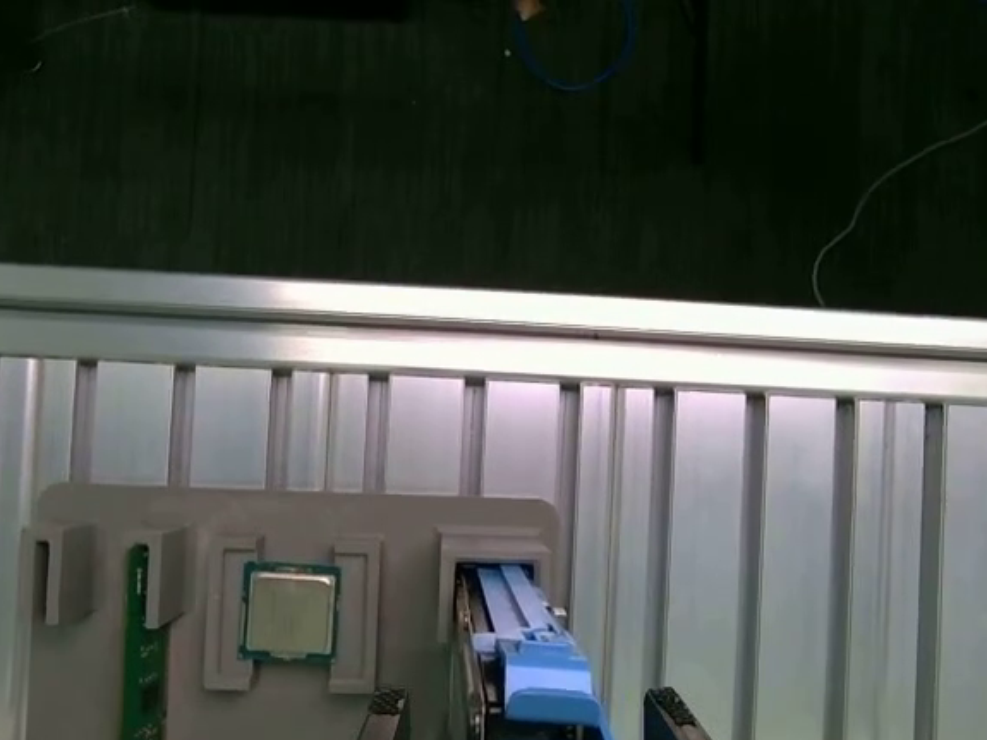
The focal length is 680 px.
The processor chip width (centimeters)?
=> I'd estimate 3.6 cm.
Please determine how far apart the holder at (383, 524) and the disk at (536, 696) are. Answer in centimeters.
=> Somewhere around 15.8 cm.
Work out how far the green memory stick is from the camera's viewpoint. Answer in centimeters.
=> 24.3 cm from the camera.
If I'm looking through this camera, how far away is the holder (centimeters)?
=> Roughly 27.0 cm from the viewpoint.
Which is the far one, the processor chip or the disk?
=> That would be the processor chip.
